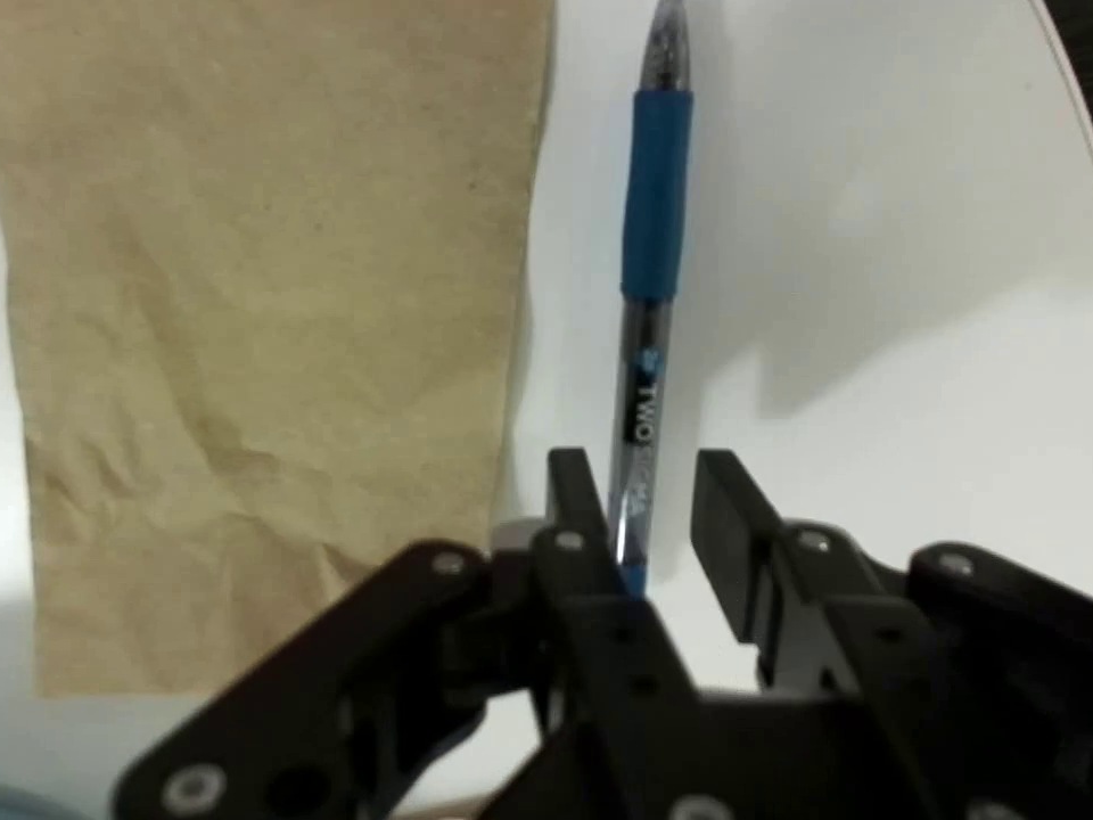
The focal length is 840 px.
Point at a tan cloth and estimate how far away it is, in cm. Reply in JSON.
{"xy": [265, 286], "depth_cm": 17.2}
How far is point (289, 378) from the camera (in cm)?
18.1
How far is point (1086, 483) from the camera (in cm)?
20.7
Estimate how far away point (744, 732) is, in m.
0.087
